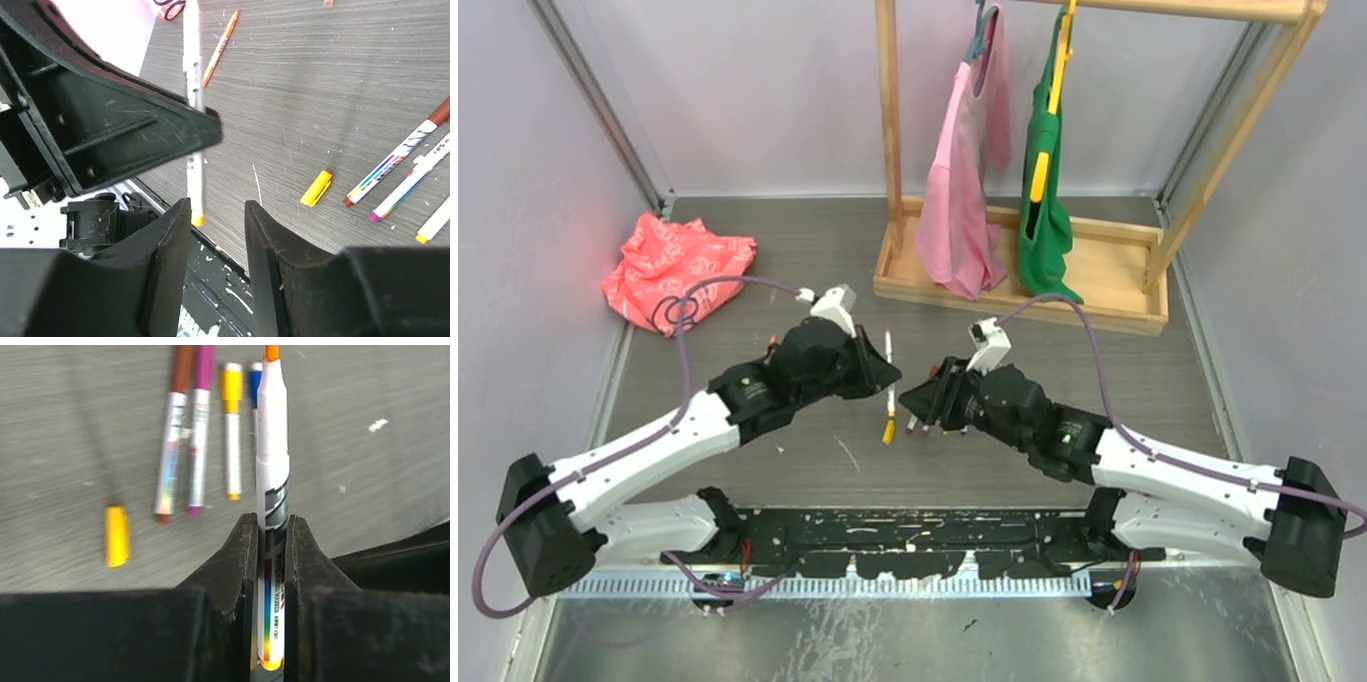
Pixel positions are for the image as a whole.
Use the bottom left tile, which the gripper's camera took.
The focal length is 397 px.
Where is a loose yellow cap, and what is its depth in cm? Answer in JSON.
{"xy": [116, 535], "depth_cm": 27.8}
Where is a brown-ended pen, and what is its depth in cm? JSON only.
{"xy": [174, 428], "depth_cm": 30.0}
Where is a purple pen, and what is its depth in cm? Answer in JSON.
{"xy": [197, 422], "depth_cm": 31.1}
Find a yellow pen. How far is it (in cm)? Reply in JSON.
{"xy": [232, 428], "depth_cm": 33.1}
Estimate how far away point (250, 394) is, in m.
0.347
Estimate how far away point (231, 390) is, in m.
0.325
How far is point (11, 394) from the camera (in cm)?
24.4
